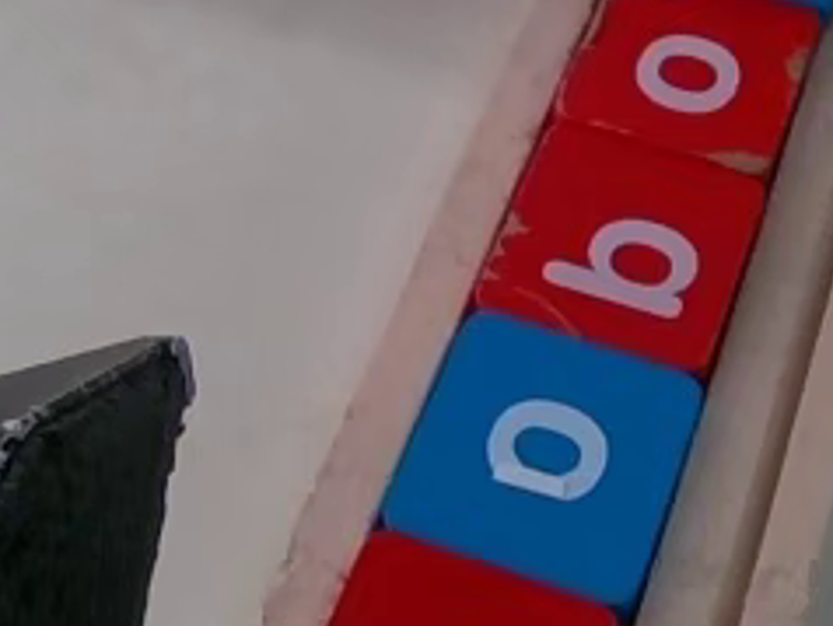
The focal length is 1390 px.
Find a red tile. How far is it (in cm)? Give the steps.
Position in the image: (691, 68)
Endpoints: (594, 35), (795, 96)
Span in the image = sqrt((795 - 594)^2 + (96 - 35)^2) = 210 px
Physical span ≈ 3.0 cm
Distance = focal length * physical span / span in the image = 1390 * 3.0 / 210 = 19.9 cm
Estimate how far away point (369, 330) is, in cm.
18.7
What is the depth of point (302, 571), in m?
0.165
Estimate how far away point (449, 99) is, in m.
0.208
